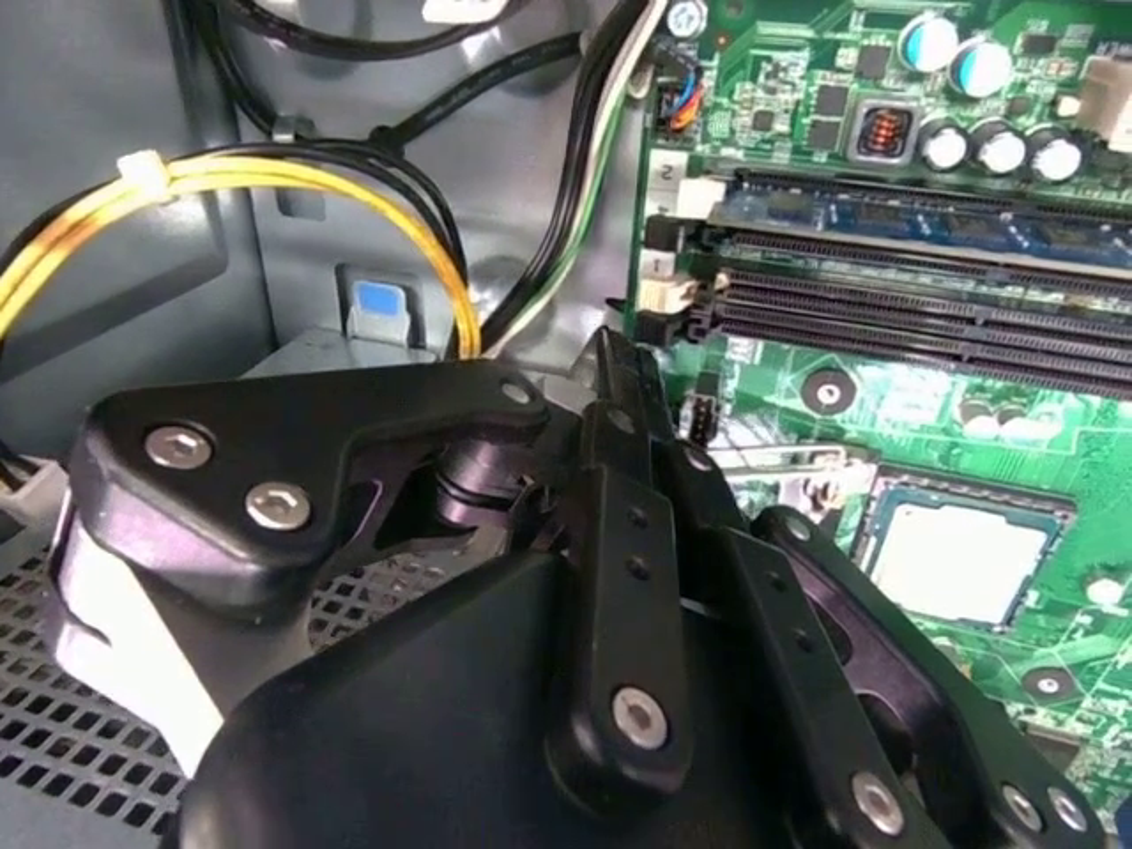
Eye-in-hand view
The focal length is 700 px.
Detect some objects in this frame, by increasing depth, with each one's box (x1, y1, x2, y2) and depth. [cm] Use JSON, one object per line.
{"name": "white plastic connector", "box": [117, 150, 173, 203], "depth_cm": 9.7}
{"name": "yellow cable", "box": [0, 156, 481, 359], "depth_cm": 10.2}
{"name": "black cable", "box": [308, 138, 467, 279], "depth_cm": 11.3}
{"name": "blue RAM module", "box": [709, 186, 1132, 269], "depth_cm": 12.2}
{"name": "black RAM slot", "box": [720, 168, 1132, 225], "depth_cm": 12.7}
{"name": "black cable", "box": [207, 140, 467, 279], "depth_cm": 12.9}
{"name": "white plastic connector", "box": [676, 177, 727, 221], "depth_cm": 12.9}
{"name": "white plastic connector", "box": [0, 458, 67, 531], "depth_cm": 13.4}
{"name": "black RAM slot", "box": [708, 228, 1132, 299], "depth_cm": 13.5}
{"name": "black cable", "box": [483, 0, 646, 350], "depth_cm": 13.5}
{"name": "green motherboard", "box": [626, 0, 1132, 828], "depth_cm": 14.0}
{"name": "white plastic connector", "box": [637, 276, 697, 315], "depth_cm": 14.1}
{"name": "black cable", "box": [371, 34, 580, 147], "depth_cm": 14.7}
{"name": "black RAM slot", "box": [722, 269, 1132, 343], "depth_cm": 15.0}
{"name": "black RAM slot", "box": [716, 320, 1132, 400], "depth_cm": 15.1}
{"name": "black cable", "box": [210, 0, 531, 62], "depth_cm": 15.7}
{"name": "black cable", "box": [186, 0, 278, 136], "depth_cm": 17.3}

